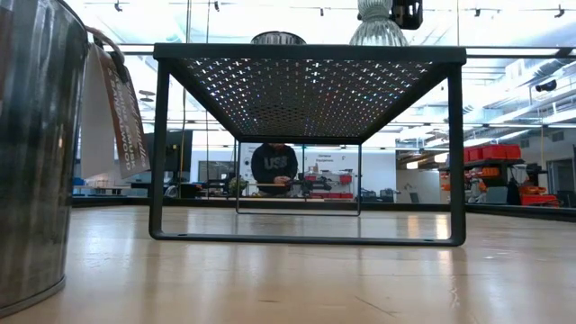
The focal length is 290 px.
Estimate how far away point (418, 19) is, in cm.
37.8
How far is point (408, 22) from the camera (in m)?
0.40
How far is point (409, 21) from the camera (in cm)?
39.7
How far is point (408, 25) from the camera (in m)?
0.39
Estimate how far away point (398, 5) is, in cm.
38.1
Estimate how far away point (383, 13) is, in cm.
41.5
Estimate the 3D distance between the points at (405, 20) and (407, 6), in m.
0.02
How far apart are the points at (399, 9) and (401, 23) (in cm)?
2.0
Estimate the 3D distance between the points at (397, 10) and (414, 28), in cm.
3.3
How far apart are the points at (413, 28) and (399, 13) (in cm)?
2.7
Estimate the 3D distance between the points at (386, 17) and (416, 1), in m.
0.06
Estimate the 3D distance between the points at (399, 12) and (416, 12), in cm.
2.6
